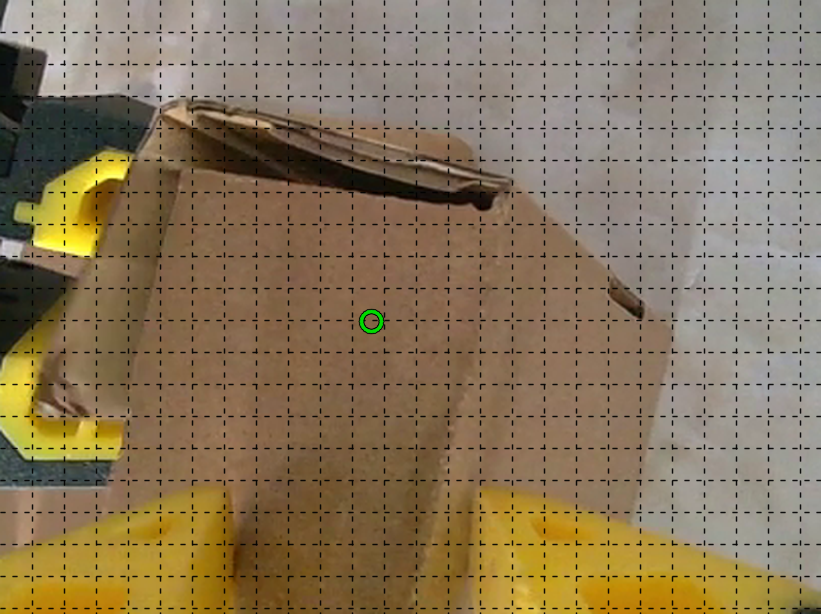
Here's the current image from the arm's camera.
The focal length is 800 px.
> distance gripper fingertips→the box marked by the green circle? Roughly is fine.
around 25 millimetres
